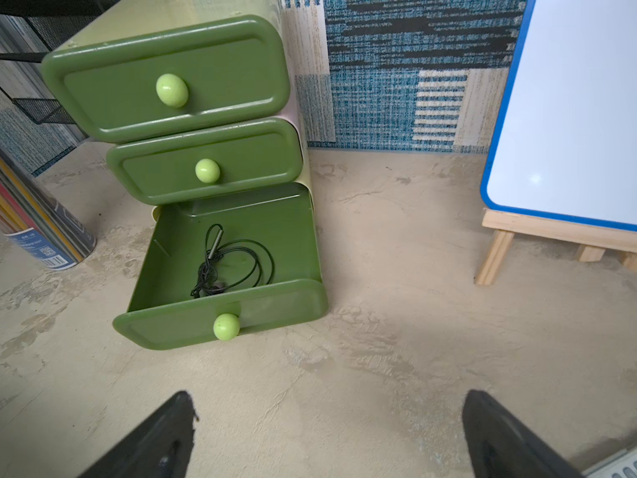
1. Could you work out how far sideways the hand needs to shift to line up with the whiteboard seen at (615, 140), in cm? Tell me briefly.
21.4 centimetres to the right.
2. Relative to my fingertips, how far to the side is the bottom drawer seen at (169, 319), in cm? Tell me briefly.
About 15.5 centimetres to the left, I think.
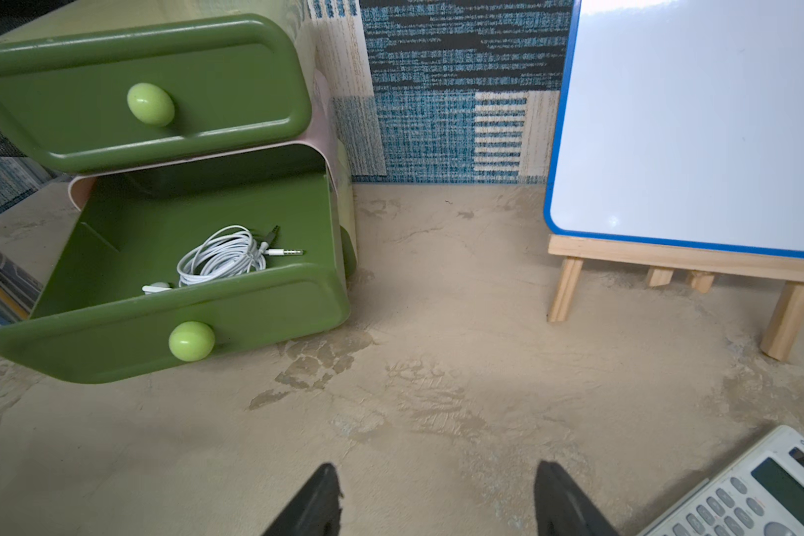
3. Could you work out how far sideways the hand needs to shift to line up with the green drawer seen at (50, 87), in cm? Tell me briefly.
25.1 centimetres to the left.
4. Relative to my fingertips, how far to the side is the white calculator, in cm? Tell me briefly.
About 20.5 centimetres to the right, I think.
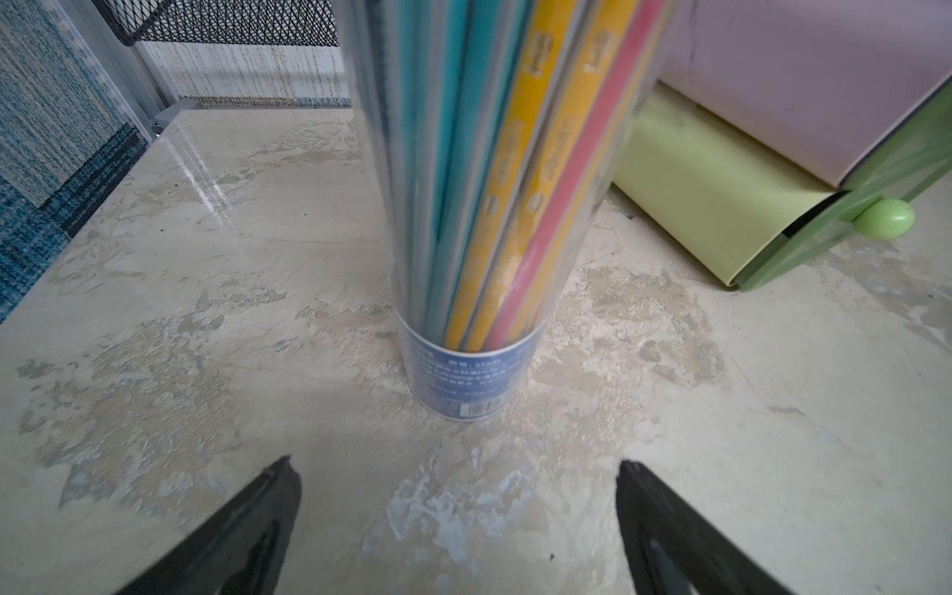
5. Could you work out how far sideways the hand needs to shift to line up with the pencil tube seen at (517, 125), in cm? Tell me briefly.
1.0 centimetres to the right.
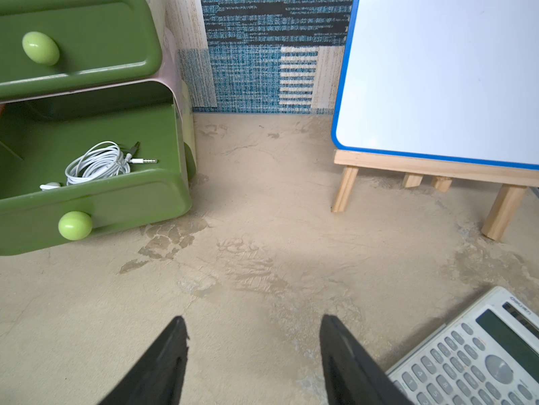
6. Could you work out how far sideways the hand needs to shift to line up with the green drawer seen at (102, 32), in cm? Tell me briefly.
14.6 centimetres to the left.
